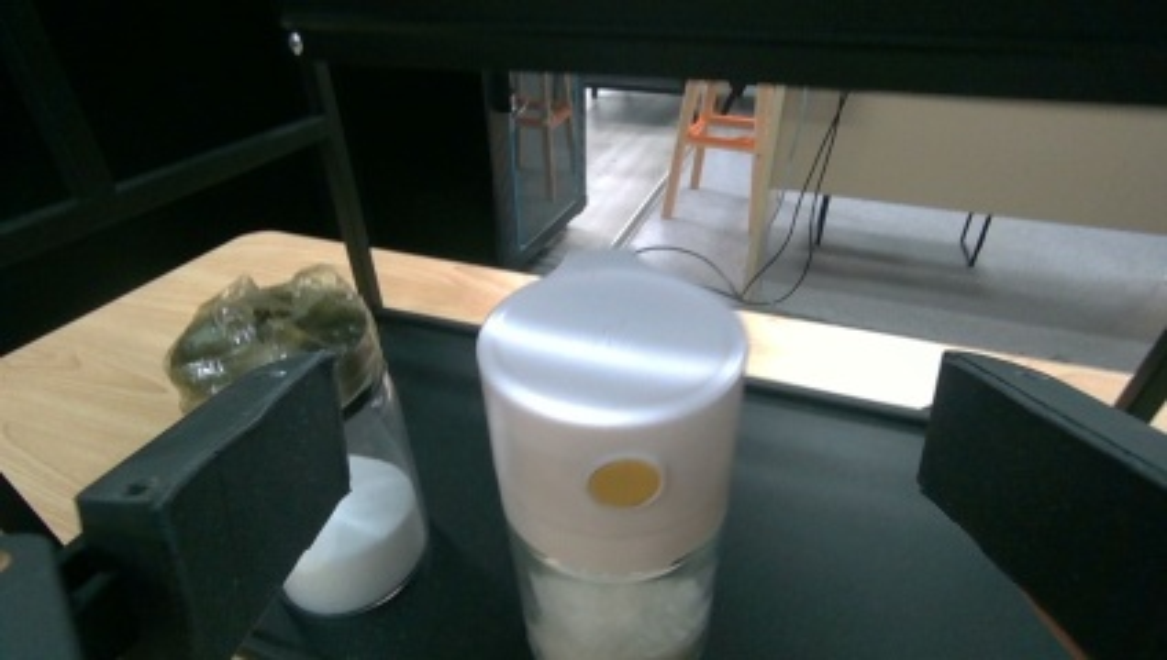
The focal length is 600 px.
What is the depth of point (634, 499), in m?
0.120
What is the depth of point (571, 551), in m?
0.134
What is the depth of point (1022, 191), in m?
1.302
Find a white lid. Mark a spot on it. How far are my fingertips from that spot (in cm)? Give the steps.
Where the fingertips would meet: pixel (629, 364), depth ~ 11.2 cm
White lid: pixel (609, 347), depth ~ 12.8 cm
Ahead = object depth - fingertip depth = 12.8 - 11.2 = 1.6 cm
Right of the fingertips ~ -0.3 cm
Down from the fingertips ~ -0.3 cm
Distance = sqrt(ahead**2 + right**2 + down**2) = sqrt(1.6**2 + (-0.3)**2 + (-0.3)**2) = 1.7 cm
